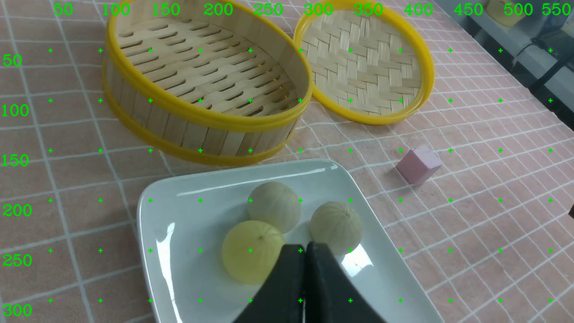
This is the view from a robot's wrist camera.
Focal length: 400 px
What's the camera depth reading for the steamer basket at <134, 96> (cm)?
35.8 cm
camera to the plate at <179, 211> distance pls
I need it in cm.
35.0 cm
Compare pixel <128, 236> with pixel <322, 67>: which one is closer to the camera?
pixel <128, 236>
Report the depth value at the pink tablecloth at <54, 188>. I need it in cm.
32.1 cm
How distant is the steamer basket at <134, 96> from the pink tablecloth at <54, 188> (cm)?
10.0 cm
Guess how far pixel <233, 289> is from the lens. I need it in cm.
32.6 cm
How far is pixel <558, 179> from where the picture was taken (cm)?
72.9 cm
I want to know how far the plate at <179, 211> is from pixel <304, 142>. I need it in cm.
19.9 cm
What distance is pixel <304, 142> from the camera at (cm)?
49.8 cm
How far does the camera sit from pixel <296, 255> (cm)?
10.5 cm
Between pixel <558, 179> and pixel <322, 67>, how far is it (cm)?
47.9 cm
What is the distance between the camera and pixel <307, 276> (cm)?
9.6 cm
